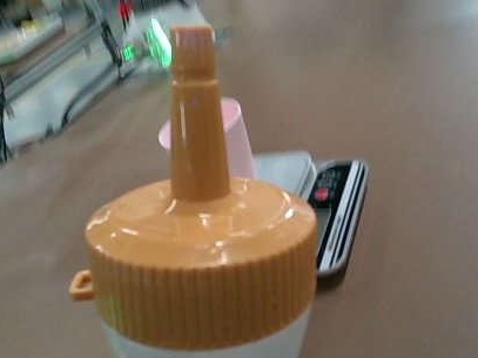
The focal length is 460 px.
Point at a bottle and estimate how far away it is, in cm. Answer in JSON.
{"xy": [200, 279], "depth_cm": 7.7}
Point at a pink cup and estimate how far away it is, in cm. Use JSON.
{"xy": [236, 139], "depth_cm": 38.1}
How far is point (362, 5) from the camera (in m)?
0.855
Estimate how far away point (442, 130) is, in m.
0.476
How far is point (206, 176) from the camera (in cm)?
9.3
